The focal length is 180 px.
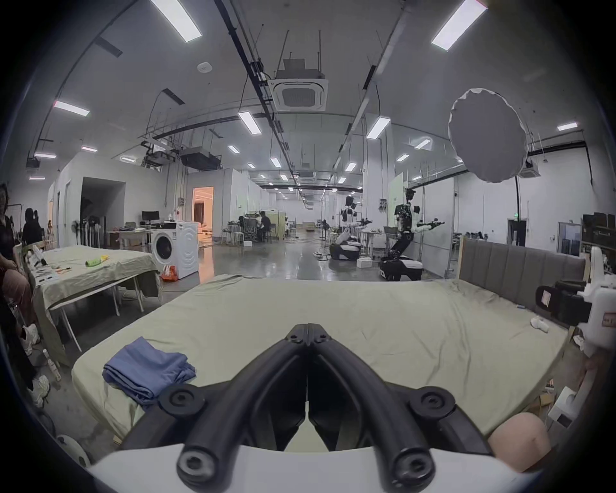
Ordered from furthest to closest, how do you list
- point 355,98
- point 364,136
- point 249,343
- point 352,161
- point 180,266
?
point 352,161 > point 364,136 > point 355,98 > point 180,266 > point 249,343

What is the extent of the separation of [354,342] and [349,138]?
779.2 cm

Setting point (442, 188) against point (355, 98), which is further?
point (355, 98)

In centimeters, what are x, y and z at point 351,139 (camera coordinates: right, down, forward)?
(187.7, -469.5, 693.5)

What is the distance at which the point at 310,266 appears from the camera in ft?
12.415

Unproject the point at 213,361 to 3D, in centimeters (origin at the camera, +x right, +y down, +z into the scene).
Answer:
(-26.2, 31.7, 39.7)

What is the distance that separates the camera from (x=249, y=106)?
492.5cm

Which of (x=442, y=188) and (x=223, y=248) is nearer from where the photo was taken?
(x=442, y=188)

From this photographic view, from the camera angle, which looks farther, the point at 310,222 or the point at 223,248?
the point at 310,222

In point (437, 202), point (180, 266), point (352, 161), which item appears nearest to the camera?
point (180, 266)

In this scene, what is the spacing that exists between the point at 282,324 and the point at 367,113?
7.749 meters

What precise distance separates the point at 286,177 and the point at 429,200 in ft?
23.625

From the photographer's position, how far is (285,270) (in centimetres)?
339.8

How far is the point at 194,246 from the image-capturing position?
8.779ft

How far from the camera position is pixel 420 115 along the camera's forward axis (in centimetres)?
489.1

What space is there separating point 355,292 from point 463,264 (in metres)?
1.068

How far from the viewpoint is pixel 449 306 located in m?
0.757

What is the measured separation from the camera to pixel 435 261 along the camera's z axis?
9.699 feet

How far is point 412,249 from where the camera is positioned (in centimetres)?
387.4

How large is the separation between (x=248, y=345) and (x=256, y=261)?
3.596m

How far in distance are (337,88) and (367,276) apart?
5.768 m

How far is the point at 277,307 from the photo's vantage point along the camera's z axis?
2.625 ft

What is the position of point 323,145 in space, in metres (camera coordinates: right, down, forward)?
(0.786, -5.195, 8.332)
